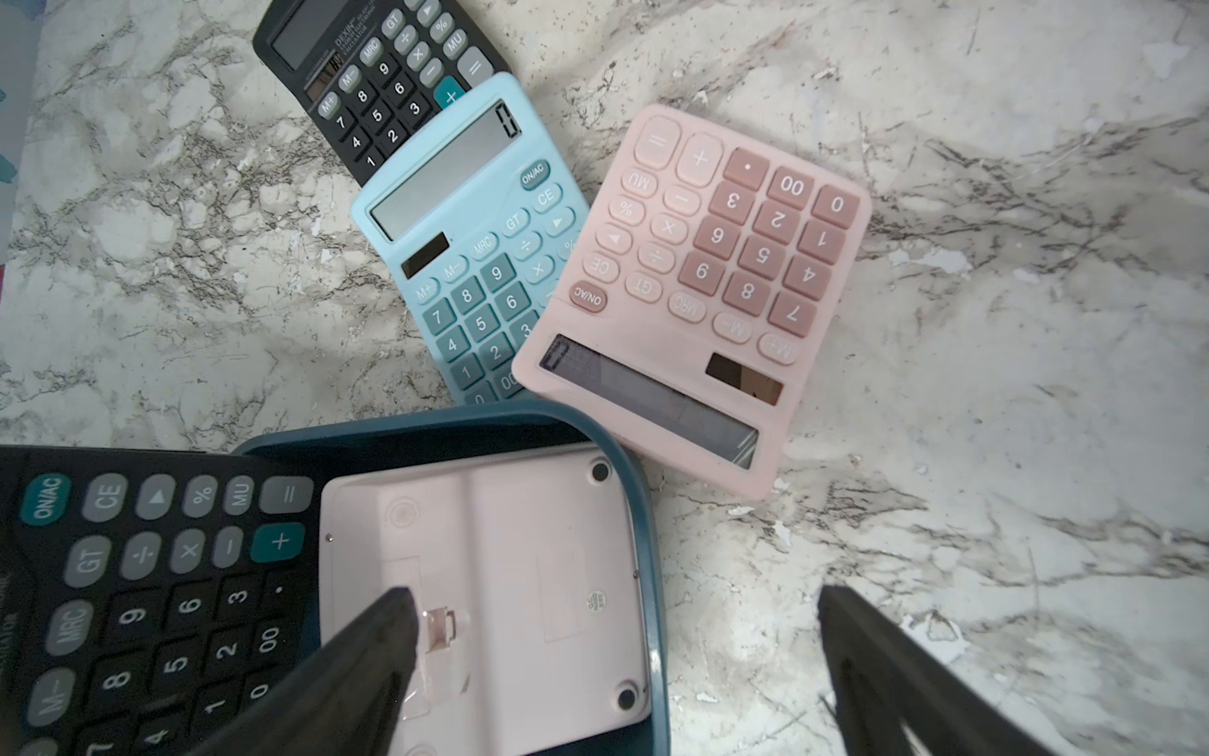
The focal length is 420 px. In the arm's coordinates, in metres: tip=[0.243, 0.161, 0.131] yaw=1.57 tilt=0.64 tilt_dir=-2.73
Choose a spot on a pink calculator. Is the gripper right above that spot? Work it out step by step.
Pink calculator: pixel (677, 337)
Spot straight below the gripper: (659, 543)
Error right in the image ≈ 0.005 m
Error up in the image ≈ 0.077 m
Image right, in the arm's axes = (cos(yaw), sin(yaw)) = (cos(1.57), sin(1.57)) = (0.001, 1.000)
Image up, in the arm's axes = (-sin(yaw), cos(yaw)) = (-1.000, 0.001)
Move = error right * image right + error up * image up = 0.005 * (0.001, 1.000) + 0.077 * (-1.000, 0.001) = (-0.077, 0.005) m
Target = tip + move = (0.243, 0.161) + (-0.077, 0.005) = (0.166, 0.166) m
Distance to move = sqrt((-0.077)^2 + 0.005^2) = 0.077 m
Lined up (within 0.02 m)? 0.077 >= 0.02, so no
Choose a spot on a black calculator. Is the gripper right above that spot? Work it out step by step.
Black calculator: pixel (375, 61)
Spot straight below the gripper: (659, 543)
Error right in the image ≈ -0.176 m
Error up in the image ≈ 0.244 m
Image right, in the arm's axes = (cos(yaw), sin(yaw)) = (cos(1.57), sin(1.57)) = (0.001, 1.000)
Image up, in the arm's axes = (-sin(yaw), cos(yaw)) = (-1.000, 0.001)
Move = error right * image right + error up * image up = -0.176 * (0.001, 1.000) + 0.244 * (-1.000, 0.001) = (-0.244, -0.176) m
Target = tip + move = (0.243, 0.161) + (-0.244, -0.176) = (-0.001, -0.015) m
Distance to move = sqrt((-0.244)^2 + (-0.176)^2) = 0.301 m
Lined up (within 0.02 m)? 0.301 >= 0.02, so no
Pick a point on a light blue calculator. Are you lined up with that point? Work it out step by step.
Light blue calculator: pixel (472, 208)
Spot straight below the gripper: (659, 543)
Error right in the image ≈ -0.102 m
Error up in the image ≈ 0.146 m
Image right, in the arm's axes = (cos(yaw), sin(yaw)) = (cos(1.57), sin(1.57)) = (0.001, 1.000)
Image up, in the arm's axes = (-sin(yaw), cos(yaw)) = (-1.000, 0.001)
Move = error right * image right + error up * image up = -0.102 * (0.001, 1.000) + 0.146 * (-1.000, 0.001) = (-0.146, -0.102) m
Target = tip + move = (0.243, 0.161) + (-0.146, -0.102) = (0.097, 0.059) m
Distance to move = sqrt((-0.146)^2 + (-0.102)^2) = 0.178 m
Lined up (within 0.02 m)? 0.178 >= 0.02, so no
